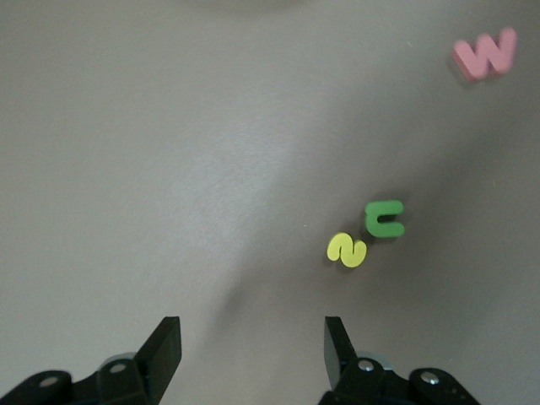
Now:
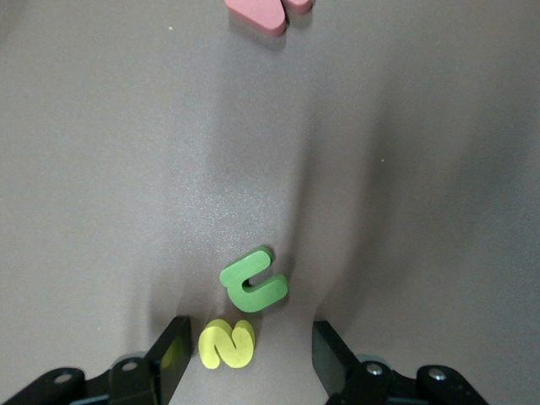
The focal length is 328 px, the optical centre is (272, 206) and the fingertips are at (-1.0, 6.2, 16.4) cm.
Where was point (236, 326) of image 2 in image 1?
[359, 240]
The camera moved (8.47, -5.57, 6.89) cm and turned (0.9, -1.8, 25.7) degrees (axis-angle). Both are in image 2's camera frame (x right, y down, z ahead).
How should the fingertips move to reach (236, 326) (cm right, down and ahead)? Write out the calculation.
In image 1: (359, 240)
Lens distortion: small
Without the rotation = (359, 240) rotated by (-0.9, 1.8, -25.7) degrees = (377, 202)
Shift in x = 377 - 236 = 141 px
Pixels from centre = 377 - 272 = 105 px
Depth = (focal length * move right - pixels from centre * move ahead) / shift = (328 * 8.47 - 105 * 6.89) / 141 = (2778.16 - 723.45) / 141 = 2054.71 / 141 = 14.6 cm
Right of the camera = (x - centre x) * depth / focal length = (236 - 272) * 14.6 / 328 = -1.6 cm
Down from the camera = (y - centre y) * depth / focal length = (326 - 206) * 14.6 / 328 = 5.3 cm
From the fingertips = (right, down, depth) - fingertips = (-1.6, 5.3, 14.6) - (-1.0, 6.2, 16.4) = (-0.6, -0.9, -1.8) cm
Would the fingertips close on that exact spot? maybe
